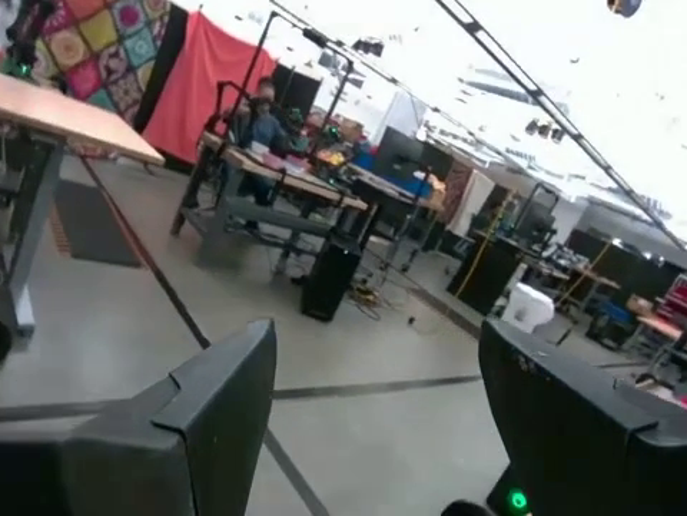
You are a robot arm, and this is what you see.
camera-to-point x=103, y=46 distance: 4.55 metres
camera depth of point x=402, y=346: 3.70 metres
point x=435, y=340 depth value: 4.14 metres
far object point x=125, y=318 vs point x=590, y=230: point x=590, y=230
estimated depth of point x=379, y=457: 2.21 metres
line length point x=402, y=346 to point x=125, y=318: 2.13 metres
